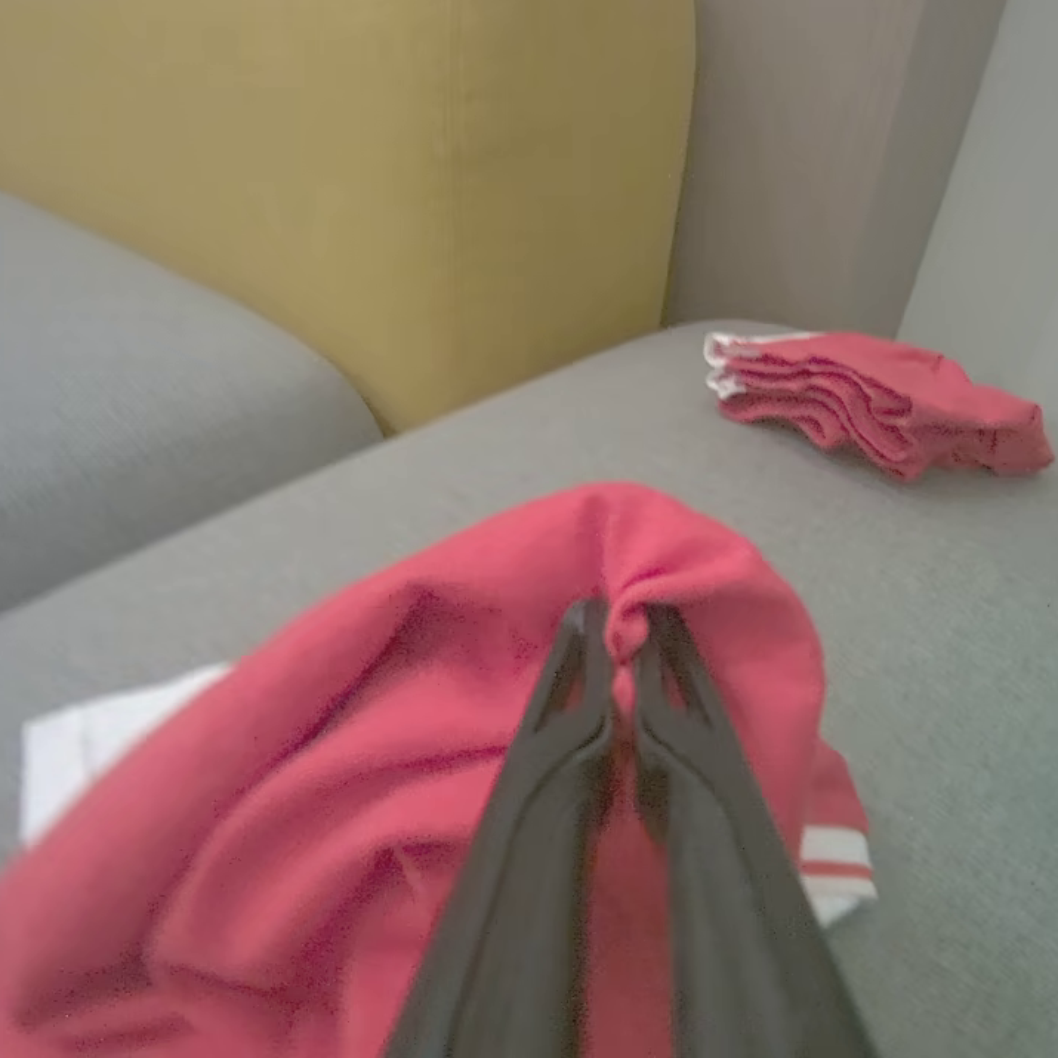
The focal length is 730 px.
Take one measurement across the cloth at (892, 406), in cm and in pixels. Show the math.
Real size ≈ 21.4 cm
Opposite edges: (706, 340), (1049, 462)
Apparent size = sqrt((1049 - 706)^2 + (462 - 340)^2) = 364 px
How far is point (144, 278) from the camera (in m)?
0.68
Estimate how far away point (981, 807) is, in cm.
24.7
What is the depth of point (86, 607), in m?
0.30
